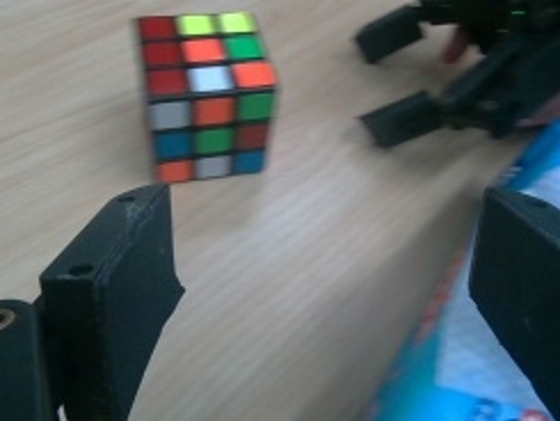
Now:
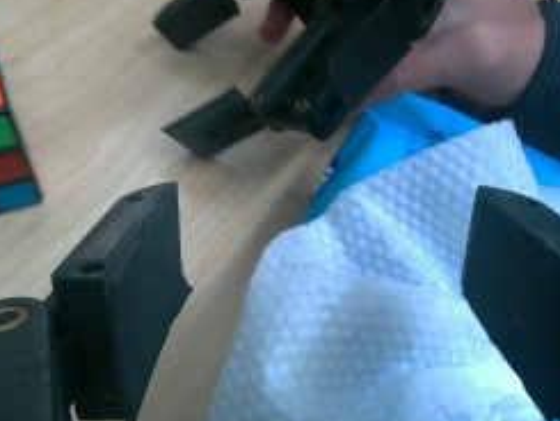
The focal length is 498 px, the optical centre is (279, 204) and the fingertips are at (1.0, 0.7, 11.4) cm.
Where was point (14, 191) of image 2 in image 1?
[250, 157]
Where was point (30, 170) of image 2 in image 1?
[266, 142]
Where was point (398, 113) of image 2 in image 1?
out of view
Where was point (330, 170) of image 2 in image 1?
[517, 168]
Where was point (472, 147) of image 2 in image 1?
out of view
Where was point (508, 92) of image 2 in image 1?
out of view
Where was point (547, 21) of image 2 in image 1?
out of view
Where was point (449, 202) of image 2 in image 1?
out of view
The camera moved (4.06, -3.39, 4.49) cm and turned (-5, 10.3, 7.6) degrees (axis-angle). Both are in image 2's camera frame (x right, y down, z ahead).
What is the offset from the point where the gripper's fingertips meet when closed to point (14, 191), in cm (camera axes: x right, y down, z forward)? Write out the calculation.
In image 1: (250, 157)
Lens distortion: small
Without the rotation = (250, 157) rotated by (5, -10.3, -7.6) degrees = (148, 121)
Shift in x = 148 - 14 = 134 px
Pixels from centre = 148 - 279 = -131 px
Depth = (focal length * move right - pixels from centre * move ahead) / shift = (498 * 4.06 - (-131) * 4.49) / 134 = (2021.88 - (-588.19)) / 134 = 2610.07 / 134 = 19.5 cm
Right of the camera = (x - centre x) * depth / focal length = (14 - 279) * 19.5 / 498 = -10.4 cm
Down from the camera = (y - centre y) * depth / focal length = (191 - 204) * 19.5 / 498 = -0.5 cm
Offset = (right, down, depth) - fingertips = (-10.4, -0.5, 19.5) - (1.0, 0.7, 11.4) = (-11.4, -1.2, 8.1) cm
Between the fingers? no
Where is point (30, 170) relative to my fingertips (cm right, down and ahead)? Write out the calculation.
In image 1: (266, 142)
Lens distortion: small
Without the rotation = (266, 142) rotated by (5, -10.3, -7.6) degrees = (163, 104)
Shift in x = 163 - 30 = 133 px
Pixels from centre = 163 - 279 = -116 px
Depth = (focal length * move right - pixels from centre * move ahead) / shift = (498 * 4.06 - (-116) * 4.49) / 133 = (2021.88 - (-520.84)) / 133 = 2542.72 / 133 = 19.1 cm
Right of the camera = (x - centre x) * depth / focal length = (30 - 279) * 19.1 / 498 = -9.6 cm
Down from the camera = (y - centre y) * depth / focal length = (170 - 204) * 19.1 / 498 = -1.3 cm
Offset = (right, down, depth) - fingertips = (-9.6, -1.3, 19.1) - (1.0, 0.7, 11.4) = (-10.6, -2.0, 7.7) cm
Between the fingers? no
